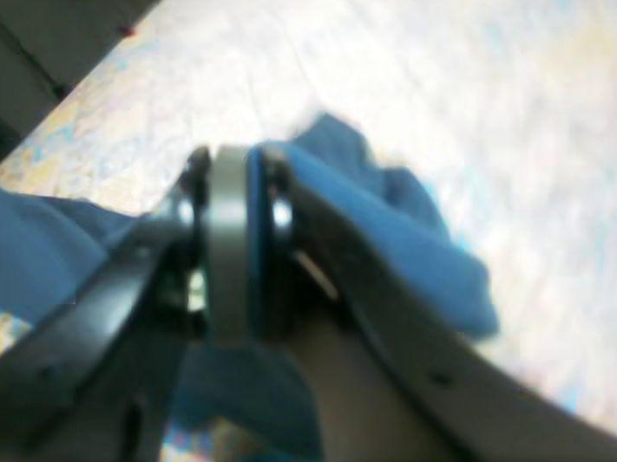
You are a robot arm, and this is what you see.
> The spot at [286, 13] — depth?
About 0.653 metres.
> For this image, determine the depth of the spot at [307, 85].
About 0.537 metres.
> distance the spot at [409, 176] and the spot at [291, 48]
About 0.298 metres.
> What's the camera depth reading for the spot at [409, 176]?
About 0.390 metres.
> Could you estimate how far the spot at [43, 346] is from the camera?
About 0.058 metres.
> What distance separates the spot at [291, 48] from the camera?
About 0.597 metres.
